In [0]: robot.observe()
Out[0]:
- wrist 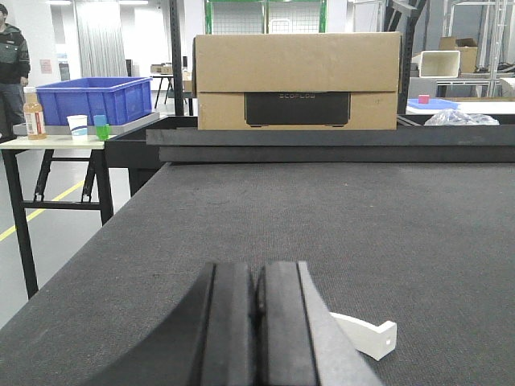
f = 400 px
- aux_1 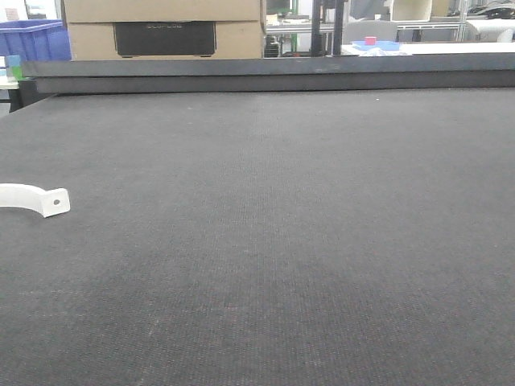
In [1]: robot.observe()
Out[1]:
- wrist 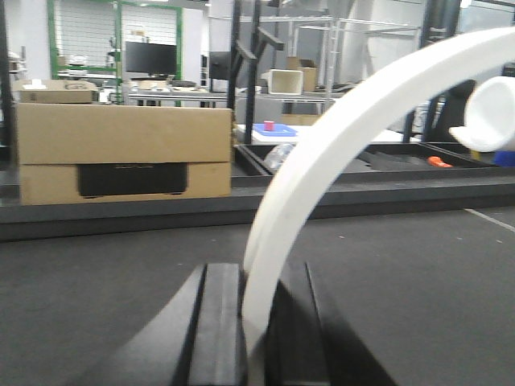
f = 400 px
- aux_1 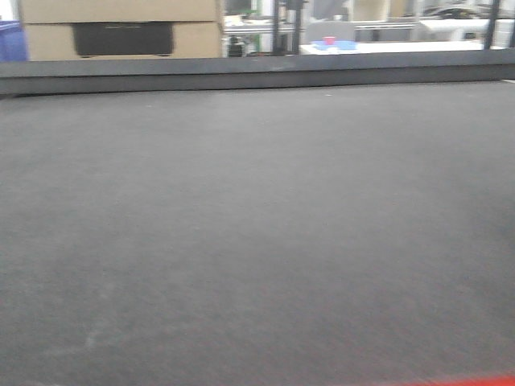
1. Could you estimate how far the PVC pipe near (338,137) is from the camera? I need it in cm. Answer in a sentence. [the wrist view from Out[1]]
The camera is separated from the PVC pipe near (338,137) by 8.5 centimetres.
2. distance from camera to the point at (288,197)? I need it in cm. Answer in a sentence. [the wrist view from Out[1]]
Seen from the camera, the point at (288,197) lies at a depth of 8.8 centimetres.
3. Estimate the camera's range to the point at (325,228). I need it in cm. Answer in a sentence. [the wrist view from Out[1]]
The point at (325,228) appears at a camera distance of 104.7 centimetres.
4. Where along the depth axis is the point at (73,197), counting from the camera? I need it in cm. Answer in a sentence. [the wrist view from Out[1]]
The photo places the point at (73,197) at a depth of 92.1 centimetres.
